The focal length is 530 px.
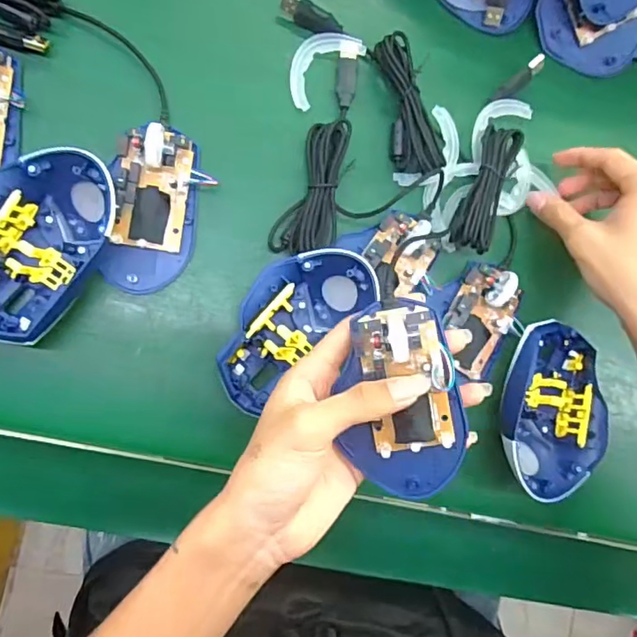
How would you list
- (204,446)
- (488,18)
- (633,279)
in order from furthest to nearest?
(488,18), (204,446), (633,279)

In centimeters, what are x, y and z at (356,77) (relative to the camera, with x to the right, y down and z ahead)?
(2.8, -17.5, 38.8)

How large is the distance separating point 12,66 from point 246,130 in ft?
0.50

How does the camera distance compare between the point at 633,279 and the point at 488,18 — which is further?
the point at 488,18

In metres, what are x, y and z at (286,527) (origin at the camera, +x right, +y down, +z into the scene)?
(-0.017, 0.111, 0.283)

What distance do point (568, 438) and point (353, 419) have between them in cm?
20.7

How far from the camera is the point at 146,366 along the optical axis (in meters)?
0.36

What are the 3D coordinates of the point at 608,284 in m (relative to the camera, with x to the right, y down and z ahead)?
(0.183, -0.022, 0.338)

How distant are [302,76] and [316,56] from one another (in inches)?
0.83

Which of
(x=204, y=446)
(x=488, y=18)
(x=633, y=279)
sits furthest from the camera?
(x=488, y=18)

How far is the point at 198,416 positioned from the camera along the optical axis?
1.189ft

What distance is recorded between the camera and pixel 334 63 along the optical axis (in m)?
0.39

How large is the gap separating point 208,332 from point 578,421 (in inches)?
10.60

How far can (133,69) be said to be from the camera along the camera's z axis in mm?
355

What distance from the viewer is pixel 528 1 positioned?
402 mm

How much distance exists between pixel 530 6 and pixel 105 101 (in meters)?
0.32

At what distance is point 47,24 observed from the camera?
0.34 metres

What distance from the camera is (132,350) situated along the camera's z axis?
358 millimetres

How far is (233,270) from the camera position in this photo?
369mm

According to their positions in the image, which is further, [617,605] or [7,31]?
[617,605]

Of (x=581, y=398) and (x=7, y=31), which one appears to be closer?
(x=7, y=31)

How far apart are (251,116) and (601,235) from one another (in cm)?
24.7

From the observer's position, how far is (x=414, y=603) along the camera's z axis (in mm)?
413
